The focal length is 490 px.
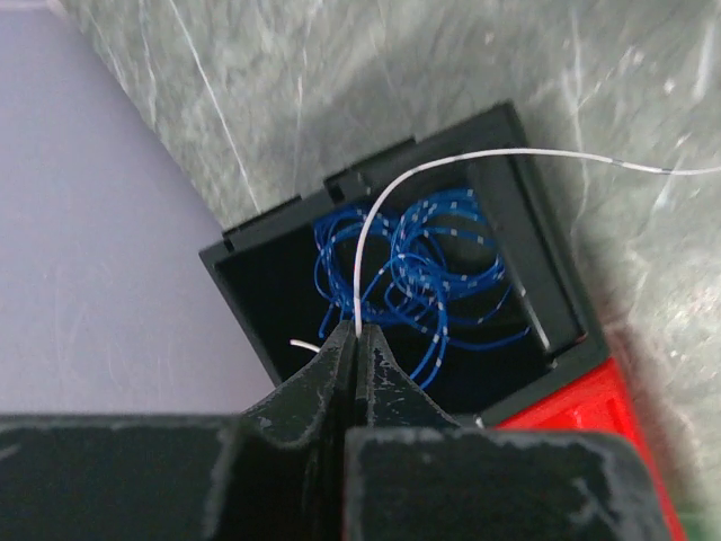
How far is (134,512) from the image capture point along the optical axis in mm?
31

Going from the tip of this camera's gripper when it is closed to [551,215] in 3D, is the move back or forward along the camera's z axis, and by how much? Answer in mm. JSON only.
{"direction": "forward", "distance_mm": 49}

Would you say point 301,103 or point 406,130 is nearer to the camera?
point 406,130

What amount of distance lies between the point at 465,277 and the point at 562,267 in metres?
0.065

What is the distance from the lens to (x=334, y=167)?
297mm

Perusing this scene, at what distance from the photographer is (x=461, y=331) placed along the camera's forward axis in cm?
28.0

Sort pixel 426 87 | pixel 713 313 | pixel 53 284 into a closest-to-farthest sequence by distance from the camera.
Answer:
pixel 713 313, pixel 426 87, pixel 53 284

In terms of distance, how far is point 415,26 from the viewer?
0.740ft

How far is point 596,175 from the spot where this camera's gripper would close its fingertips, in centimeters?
13.1

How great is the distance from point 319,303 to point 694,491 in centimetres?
23.6

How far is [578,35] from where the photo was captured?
18.7cm

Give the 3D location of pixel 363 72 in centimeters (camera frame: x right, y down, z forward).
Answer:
(0.2, -10.3, 25.4)

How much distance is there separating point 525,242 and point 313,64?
15.6cm

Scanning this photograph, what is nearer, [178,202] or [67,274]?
[67,274]

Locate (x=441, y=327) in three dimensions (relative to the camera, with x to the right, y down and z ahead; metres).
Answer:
(0.045, 0.032, 0.271)

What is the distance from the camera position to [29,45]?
1.305 feet

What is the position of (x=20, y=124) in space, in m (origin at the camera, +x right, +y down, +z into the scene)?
(-0.253, -0.109, 0.371)

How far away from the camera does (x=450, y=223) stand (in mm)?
260

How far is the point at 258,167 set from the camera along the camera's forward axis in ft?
1.114

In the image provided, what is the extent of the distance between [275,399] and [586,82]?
7.04 inches

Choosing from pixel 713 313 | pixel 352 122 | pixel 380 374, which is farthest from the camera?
pixel 352 122

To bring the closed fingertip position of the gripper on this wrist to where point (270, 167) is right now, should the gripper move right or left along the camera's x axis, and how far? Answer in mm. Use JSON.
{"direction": "left", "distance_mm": 61}

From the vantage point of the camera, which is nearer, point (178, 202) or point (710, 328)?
point (710, 328)

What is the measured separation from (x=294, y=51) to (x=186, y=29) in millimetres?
94

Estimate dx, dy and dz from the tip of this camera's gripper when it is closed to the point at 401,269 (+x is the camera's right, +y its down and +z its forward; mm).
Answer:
(23, -19, 123)

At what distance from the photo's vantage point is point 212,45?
1.026 feet

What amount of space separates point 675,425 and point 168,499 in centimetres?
27.3
